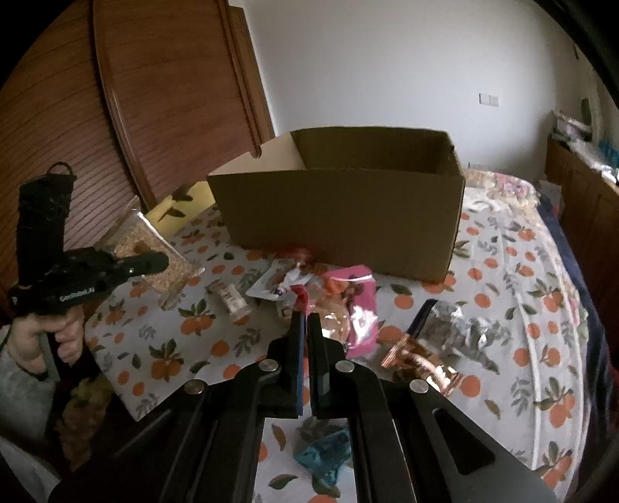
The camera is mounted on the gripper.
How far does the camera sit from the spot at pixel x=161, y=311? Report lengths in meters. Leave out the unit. 0.280
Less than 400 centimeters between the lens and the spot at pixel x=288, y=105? yep
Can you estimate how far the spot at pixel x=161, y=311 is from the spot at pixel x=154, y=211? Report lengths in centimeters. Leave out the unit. 52.1
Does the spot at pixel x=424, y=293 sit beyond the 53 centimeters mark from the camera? nope
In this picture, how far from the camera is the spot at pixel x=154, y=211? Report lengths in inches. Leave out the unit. 25.7
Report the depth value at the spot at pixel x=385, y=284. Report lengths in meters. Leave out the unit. 0.252
